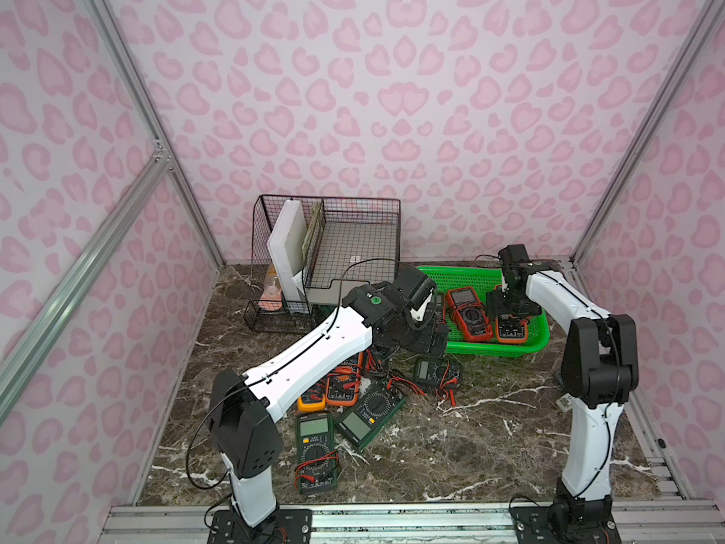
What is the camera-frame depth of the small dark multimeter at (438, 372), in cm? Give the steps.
True size ≈ 12.3 cm
Opposite edges: (413, 368), (463, 377)
Size in pixels = sqrt((463 - 413)^2 + (377 - 368)^2) = 51 px
Focal length ≈ 370 px
Distance from the camera = focal length * true size / size in pixels = 370 * 12.3 / 51 = 89.2 cm
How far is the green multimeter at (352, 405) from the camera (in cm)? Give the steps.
True size ≈ 9.8 cm
Opposite edges: (340, 422), (365, 388)
Size in pixels = sqrt((365 - 340)^2 + (422 - 388)^2) = 42 px
Distance from the camera = focal length * true size / size in pixels = 370 * 9.8 / 42 = 86.3 cm
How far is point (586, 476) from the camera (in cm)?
62.8
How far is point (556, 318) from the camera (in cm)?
66.7
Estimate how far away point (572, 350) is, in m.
0.583
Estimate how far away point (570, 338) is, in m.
0.588
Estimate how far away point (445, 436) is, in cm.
87.4
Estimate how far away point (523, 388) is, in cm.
94.7
